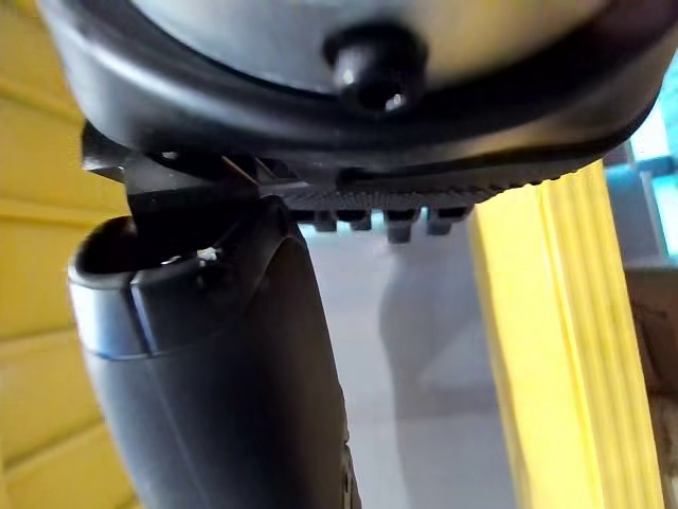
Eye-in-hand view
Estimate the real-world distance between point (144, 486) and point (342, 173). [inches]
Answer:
Roughly 2.9 in
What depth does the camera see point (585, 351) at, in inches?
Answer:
Roughly 9.7 in
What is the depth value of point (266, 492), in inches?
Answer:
Roughly 2.7 in
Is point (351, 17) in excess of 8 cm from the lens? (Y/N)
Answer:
N
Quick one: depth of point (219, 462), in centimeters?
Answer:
Roughly 6.2 cm
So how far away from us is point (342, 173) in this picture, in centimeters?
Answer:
Roughly 6.5 cm
